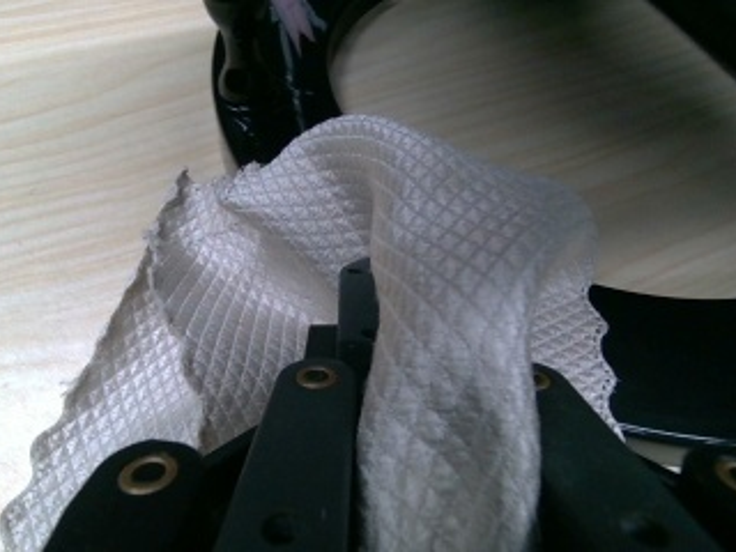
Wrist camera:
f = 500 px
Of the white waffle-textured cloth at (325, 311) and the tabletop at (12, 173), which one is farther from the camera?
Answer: The tabletop
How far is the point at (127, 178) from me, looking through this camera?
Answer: 154 mm
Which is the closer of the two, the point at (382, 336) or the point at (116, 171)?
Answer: The point at (382, 336)
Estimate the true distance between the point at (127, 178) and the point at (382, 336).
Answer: 116 mm
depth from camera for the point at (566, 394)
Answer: 76 mm
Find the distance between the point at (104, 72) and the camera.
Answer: 181 mm
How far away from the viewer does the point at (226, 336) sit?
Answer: 104 mm
